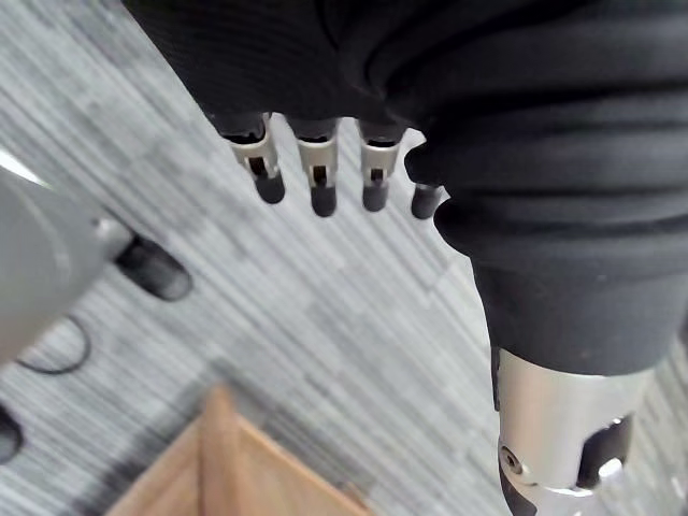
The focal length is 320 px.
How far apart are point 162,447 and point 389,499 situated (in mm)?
455

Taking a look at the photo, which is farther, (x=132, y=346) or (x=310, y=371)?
(x=310, y=371)

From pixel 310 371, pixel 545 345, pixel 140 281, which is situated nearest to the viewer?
pixel 545 345

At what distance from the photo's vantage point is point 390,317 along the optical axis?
2.249 ft

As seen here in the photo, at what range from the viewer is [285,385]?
1.950 feet

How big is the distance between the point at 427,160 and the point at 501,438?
100mm

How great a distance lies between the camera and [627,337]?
6.6cm

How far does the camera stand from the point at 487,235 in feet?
0.199

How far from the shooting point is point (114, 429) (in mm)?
492

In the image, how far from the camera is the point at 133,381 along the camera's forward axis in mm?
504

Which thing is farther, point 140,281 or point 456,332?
point 456,332

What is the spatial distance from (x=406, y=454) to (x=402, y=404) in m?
0.107

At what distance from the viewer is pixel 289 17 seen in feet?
0.204

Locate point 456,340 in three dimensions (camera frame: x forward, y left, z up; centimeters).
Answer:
(75.6, -24.0, -16.5)

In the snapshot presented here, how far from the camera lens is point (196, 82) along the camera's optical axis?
0.277ft

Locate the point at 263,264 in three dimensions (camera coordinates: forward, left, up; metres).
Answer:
(0.582, 0.160, 0.008)

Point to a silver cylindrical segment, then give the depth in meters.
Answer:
(564, 430), 0.091 meters

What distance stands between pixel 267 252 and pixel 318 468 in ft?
1.375
